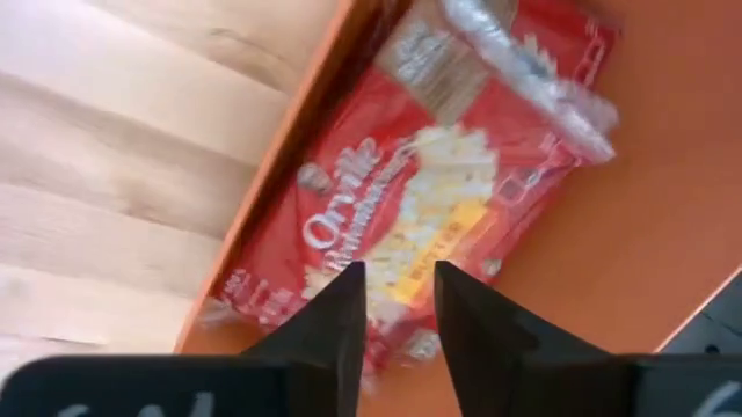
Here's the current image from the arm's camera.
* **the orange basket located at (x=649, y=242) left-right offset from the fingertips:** 122 millimetres to the right.
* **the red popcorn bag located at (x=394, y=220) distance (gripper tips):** 53 millimetres.
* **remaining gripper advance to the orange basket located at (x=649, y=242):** 63 millimetres.
